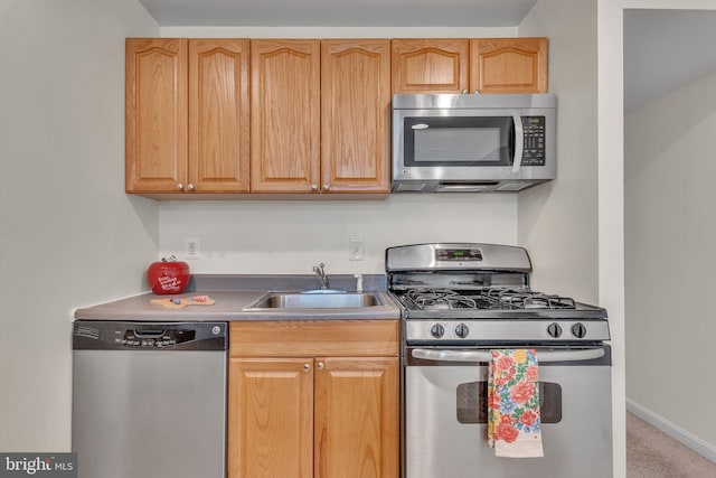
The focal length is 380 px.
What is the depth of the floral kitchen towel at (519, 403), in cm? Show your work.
Endpoints: (511, 349), (516, 458)
Physical size ≈ 39.3 cm
Size in pixels = sqrt((516 - 511)^2 + (458 - 349)^2) = 109 px
Depth = focal length * physical size / size in pixels = 380 * 39.3 / 109 = 137.0 cm
